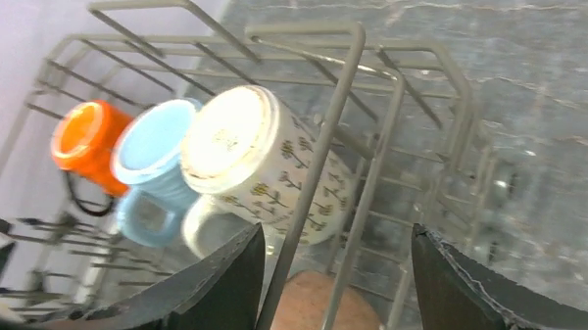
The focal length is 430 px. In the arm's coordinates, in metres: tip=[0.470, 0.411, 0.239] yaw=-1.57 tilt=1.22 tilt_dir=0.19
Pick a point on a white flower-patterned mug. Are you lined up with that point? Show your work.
White flower-patterned mug: at (248, 144)
Where the gripper would land if lowered straight down: (465, 275)
Offset right in the image ≈ -0.095 m
Offset up in the image ≈ 0.073 m
Image right, in the arm's axes = (cos(yaw), sin(yaw)) = (cos(-1.57), sin(-1.57)) = (0.001, -1.000)
Image up, in the arm's axes = (-sin(yaw), cos(yaw)) = (1.000, 0.001)
Move = offset right · image right + offset up · image up = -0.095 · (0.001, -1.000) + 0.073 · (1.000, 0.001) = (0.073, 0.095) m
Goal = tip + move = (0.470, 0.411) + (0.073, 0.095) = (0.543, 0.506) m
Distance to move = √(0.073² + 0.095²) = 0.120 m
Lined up (within 0.02 m)? 0.120 ≥ 0.02, so no
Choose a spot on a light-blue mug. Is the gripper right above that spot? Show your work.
Light-blue mug: at (147, 150)
Where the gripper would land if lowered straight down: (465, 275)
Offset right in the image ≈ -0.233 m
Offset up in the image ≈ 0.105 m
Image right, in the arm's axes = (cos(yaw), sin(yaw)) = (cos(-1.57), sin(-1.57)) = (0.001, -1.000)
Image up, in the arm's axes = (-sin(yaw), cos(yaw)) = (1.000, 0.001)
Move = offset right · image right + offset up · image up = -0.233 · (0.001, -1.000) + 0.105 · (1.000, 0.001) = (0.105, 0.233) m
Goal = tip + move = (0.470, 0.411) + (0.105, 0.233) = (0.575, 0.644) m
Distance to move = √(0.105² + 0.233²) = 0.256 m
Lined up (within 0.02 m)? 0.256 ≥ 0.02, so no
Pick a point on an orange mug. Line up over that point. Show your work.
Orange mug: at (95, 122)
Where the gripper would land if lowered straight down: (465, 275)
Offset right in the image ≈ -0.315 m
Offset up in the image ≈ 0.147 m
Image right, in the arm's axes = (cos(yaw), sin(yaw)) = (cos(-1.57), sin(-1.57)) = (0.001, -1.000)
Image up, in the arm's axes = (-sin(yaw), cos(yaw)) = (1.000, 0.001)
Move = offset right · image right + offset up · image up = -0.315 · (0.001, -1.000) + 0.147 · (1.000, 0.001) = (0.147, 0.315) m
Goal = tip + move = (0.470, 0.411) + (0.147, 0.315) = (0.617, 0.726) m
Distance to move = √(0.147² + 0.315²) = 0.348 m
Lined up already (within 0.02 m)? 0.348 ≥ 0.02, so no
